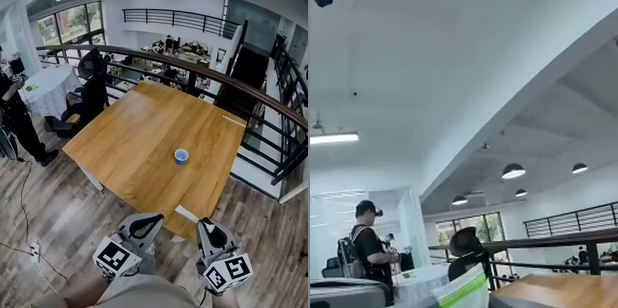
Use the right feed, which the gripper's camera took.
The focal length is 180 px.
> Point (362, 95) is how far from the camera? I need it in metres.
~3.21 meters.
> Please determine how far apart point (497, 143) and point (470, 44) are. I need it in metres.
~3.72 meters.
> Point (517, 222) closer than point (470, 44)? (yes/no)
No.
> Distance of point (352, 196) from the lens? I need it in metres.
~3.49 meters.
> What's the camera's distance to point (477, 248)? I need it in metres.
~1.19 meters.
> Has point (497, 143) got more than 4 meters of space between it and the camera? (yes/no)
Yes.
> How far away from the viewer does point (359, 150) sit? I need it in metres.
~3.89 meters.
